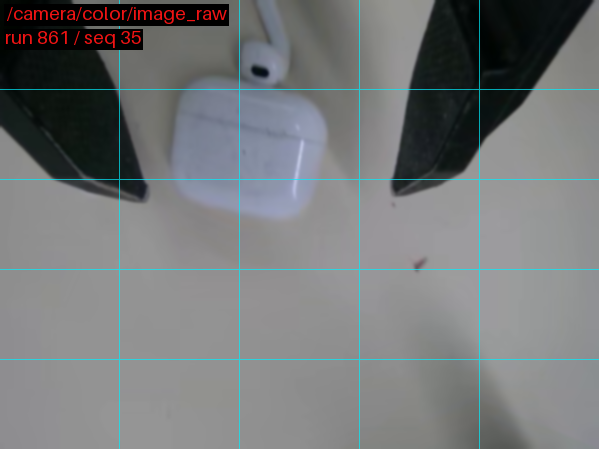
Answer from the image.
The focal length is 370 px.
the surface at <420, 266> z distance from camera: 147 mm
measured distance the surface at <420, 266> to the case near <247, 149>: 83 mm
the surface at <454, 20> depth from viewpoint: 63 mm
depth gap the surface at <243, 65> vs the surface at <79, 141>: 43 mm
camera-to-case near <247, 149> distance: 117 mm
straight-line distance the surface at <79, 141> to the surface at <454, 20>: 73 mm
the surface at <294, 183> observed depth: 121 mm
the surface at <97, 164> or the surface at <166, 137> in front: The surface at <97, 164>
